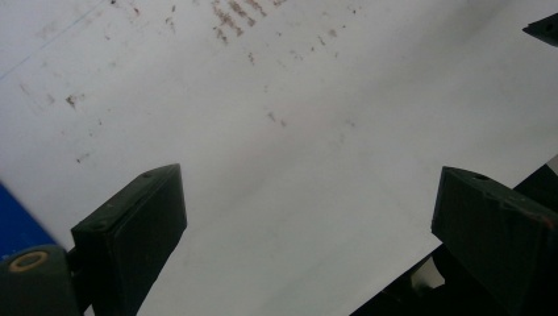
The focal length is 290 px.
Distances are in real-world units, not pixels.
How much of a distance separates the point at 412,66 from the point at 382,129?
0.053 metres

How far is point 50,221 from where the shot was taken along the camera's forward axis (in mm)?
209

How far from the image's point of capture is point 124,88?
0.669 ft

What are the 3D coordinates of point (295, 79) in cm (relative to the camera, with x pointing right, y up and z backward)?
(1.2, 5.8, -21.1)

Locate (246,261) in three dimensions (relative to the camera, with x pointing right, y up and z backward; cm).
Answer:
(-2.5, -7.9, -22.0)

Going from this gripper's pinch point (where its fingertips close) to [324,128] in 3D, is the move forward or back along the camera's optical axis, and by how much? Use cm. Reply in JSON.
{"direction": "forward", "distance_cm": 10.2}

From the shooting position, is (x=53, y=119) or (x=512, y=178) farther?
(x=512, y=178)

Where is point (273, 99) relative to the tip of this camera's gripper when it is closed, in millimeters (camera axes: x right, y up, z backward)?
(-14, 51, -97)

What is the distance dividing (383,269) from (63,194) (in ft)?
0.820

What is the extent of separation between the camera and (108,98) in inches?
8.02

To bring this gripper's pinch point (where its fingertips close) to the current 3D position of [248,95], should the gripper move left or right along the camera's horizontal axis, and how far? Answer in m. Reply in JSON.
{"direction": "left", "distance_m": 0.032}

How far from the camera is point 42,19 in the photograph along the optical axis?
0.197 meters

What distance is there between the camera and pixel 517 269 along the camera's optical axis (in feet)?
0.207

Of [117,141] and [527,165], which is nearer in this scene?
[117,141]

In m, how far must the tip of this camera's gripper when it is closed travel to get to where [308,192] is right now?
0.108

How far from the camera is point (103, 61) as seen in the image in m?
0.202

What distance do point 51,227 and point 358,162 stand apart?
234 mm

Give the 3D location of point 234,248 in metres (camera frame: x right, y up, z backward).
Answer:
(-0.034, -0.069, -0.218)

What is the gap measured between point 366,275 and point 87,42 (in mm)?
271

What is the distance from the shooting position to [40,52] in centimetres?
19.9

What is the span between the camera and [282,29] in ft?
0.680

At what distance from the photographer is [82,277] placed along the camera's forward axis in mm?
61

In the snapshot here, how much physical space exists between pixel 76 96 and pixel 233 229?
0.148 metres

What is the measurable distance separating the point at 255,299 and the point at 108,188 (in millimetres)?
139
